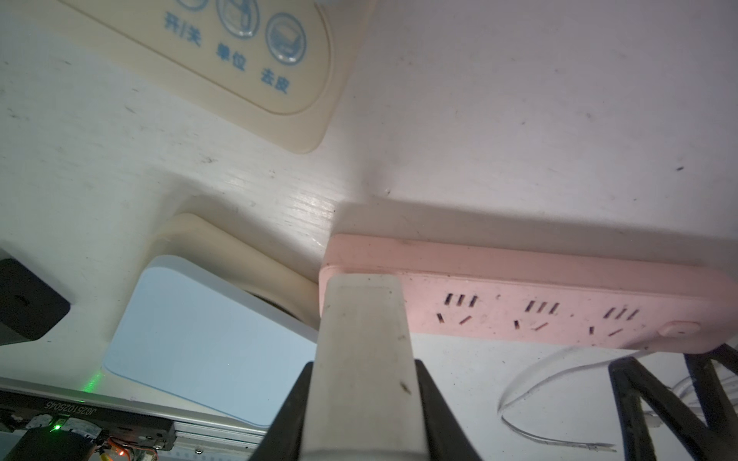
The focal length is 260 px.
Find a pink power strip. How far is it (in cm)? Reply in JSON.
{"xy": [488, 293], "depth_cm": 13.0}
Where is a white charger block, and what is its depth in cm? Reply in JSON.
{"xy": [203, 343], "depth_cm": 14.7}
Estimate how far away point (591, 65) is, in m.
0.098
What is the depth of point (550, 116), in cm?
10.7
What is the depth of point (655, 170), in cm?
11.8
